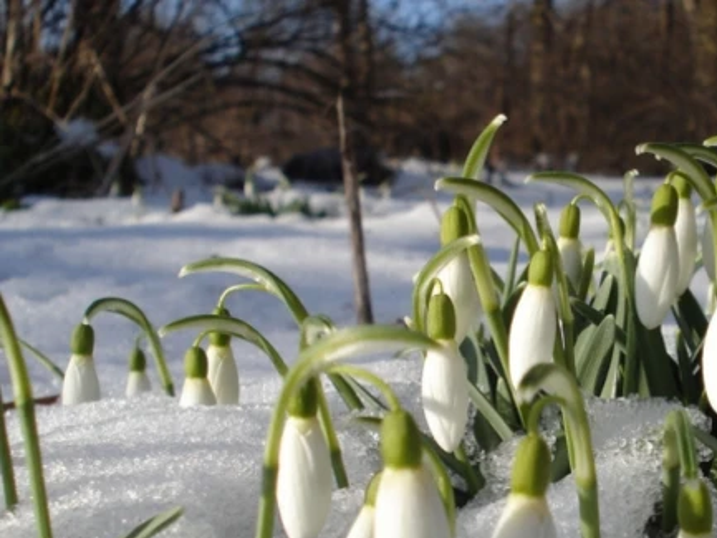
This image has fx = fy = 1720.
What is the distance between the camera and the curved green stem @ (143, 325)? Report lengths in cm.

34.9

